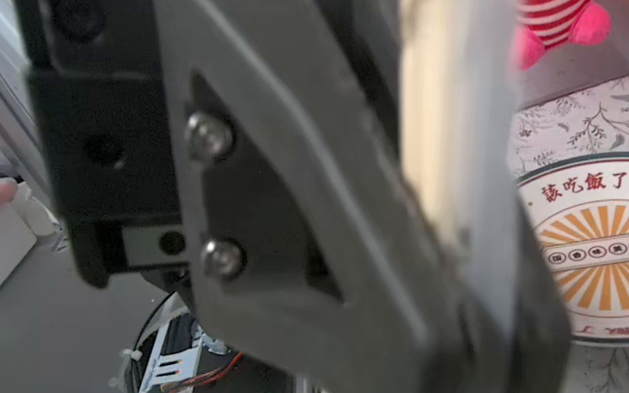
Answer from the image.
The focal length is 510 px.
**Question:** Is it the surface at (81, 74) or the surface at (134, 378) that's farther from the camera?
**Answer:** The surface at (134, 378).

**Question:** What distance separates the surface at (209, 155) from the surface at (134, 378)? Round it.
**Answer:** 0.38 m.

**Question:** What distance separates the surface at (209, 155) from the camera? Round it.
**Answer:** 0.09 m.

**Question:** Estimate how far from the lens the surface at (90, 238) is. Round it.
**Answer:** 0.12 m.

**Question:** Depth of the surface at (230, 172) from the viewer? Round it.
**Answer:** 0.09 m.

